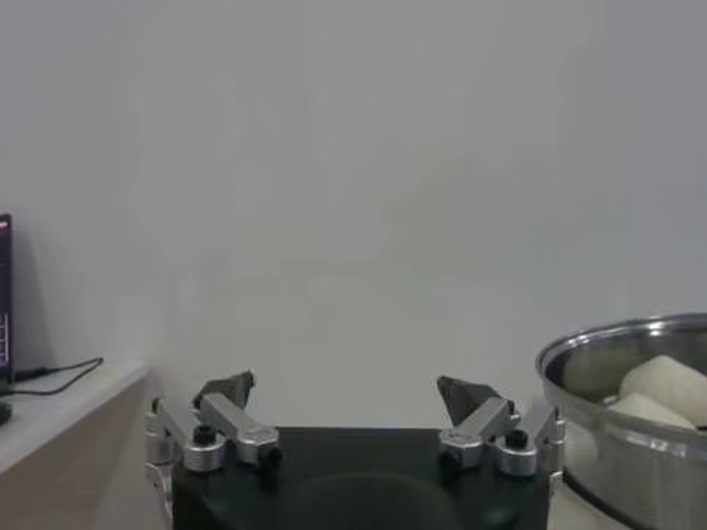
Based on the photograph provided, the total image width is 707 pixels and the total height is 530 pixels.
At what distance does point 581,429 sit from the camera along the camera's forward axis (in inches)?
12.48

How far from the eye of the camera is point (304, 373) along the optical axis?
27.51 inches

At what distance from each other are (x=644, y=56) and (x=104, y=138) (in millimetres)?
761

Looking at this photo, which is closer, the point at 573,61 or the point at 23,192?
the point at 573,61

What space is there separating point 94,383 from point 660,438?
0.625 meters

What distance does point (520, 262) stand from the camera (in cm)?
67.0

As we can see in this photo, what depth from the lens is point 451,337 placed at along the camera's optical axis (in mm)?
683

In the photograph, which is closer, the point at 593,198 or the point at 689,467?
the point at 689,467

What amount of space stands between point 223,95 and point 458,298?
0.445 meters

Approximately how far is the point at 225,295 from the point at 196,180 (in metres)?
0.175

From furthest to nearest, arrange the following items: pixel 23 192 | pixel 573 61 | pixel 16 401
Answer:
pixel 23 192, pixel 573 61, pixel 16 401

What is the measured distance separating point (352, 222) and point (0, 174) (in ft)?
1.808

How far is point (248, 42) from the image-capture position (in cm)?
66.8

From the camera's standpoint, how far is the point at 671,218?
0.651 metres

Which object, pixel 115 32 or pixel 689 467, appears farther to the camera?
pixel 115 32

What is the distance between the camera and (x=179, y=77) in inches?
26.66

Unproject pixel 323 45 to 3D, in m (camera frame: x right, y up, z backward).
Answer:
(-0.044, 0.308, -0.663)

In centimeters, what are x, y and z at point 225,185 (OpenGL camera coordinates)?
(-18.9, 11.7, -68.6)

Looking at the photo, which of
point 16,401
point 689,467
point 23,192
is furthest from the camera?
point 23,192

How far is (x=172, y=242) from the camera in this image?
0.696 metres

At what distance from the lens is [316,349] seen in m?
0.695

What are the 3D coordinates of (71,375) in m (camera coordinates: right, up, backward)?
(-0.409, -0.159, -0.660)

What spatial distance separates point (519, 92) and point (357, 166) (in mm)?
239
